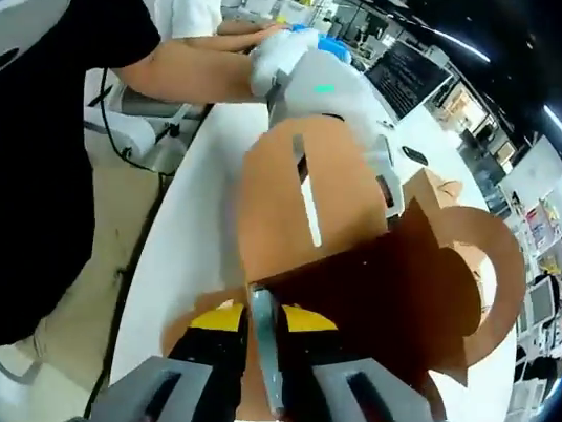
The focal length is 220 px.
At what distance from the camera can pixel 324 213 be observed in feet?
0.366

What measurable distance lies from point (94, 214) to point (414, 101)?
79.1cm

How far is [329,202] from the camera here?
0.364ft

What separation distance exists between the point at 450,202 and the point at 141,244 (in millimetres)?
512

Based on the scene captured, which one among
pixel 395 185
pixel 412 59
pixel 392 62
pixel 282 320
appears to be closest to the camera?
pixel 282 320

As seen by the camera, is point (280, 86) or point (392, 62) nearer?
point (280, 86)

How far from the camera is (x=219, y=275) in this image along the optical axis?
0.642 feet

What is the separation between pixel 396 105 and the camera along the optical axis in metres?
0.546

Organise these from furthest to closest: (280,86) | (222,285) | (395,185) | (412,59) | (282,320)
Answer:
(412,59) > (222,285) > (395,185) > (280,86) > (282,320)

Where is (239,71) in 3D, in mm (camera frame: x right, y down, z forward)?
(-45, -159, 213)

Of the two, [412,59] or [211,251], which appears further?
[412,59]

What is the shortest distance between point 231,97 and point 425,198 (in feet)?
1.049

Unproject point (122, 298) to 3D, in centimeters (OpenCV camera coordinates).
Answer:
(-23.5, 13.6, 25.1)

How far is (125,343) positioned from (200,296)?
0.086 metres

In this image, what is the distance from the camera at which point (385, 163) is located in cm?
16.1

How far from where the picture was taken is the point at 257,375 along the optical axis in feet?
0.511

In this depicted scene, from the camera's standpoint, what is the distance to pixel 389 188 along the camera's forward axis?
15.8 centimetres

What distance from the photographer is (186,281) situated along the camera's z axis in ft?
0.592

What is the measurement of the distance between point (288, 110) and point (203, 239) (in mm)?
148

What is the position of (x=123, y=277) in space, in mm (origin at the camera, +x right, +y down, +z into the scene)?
(-242, 107, 268)

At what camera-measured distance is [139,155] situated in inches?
14.19

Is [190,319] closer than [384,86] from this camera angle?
Yes

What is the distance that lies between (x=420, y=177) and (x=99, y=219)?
538 mm
